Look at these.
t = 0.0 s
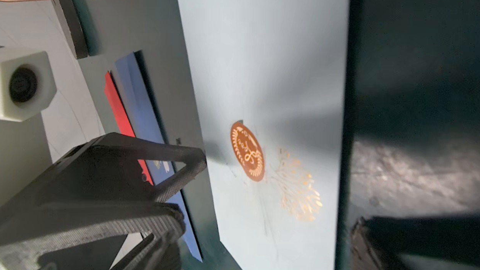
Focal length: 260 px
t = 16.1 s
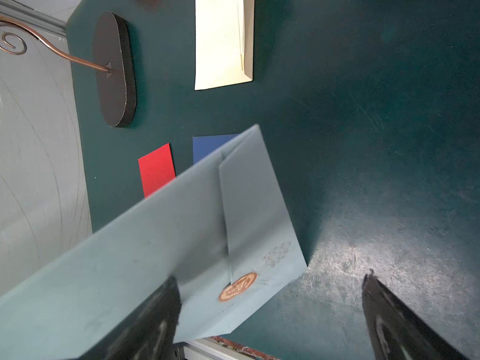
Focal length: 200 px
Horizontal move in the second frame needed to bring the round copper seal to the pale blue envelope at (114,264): left.
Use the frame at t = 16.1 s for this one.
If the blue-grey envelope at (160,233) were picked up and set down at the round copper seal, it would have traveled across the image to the right.
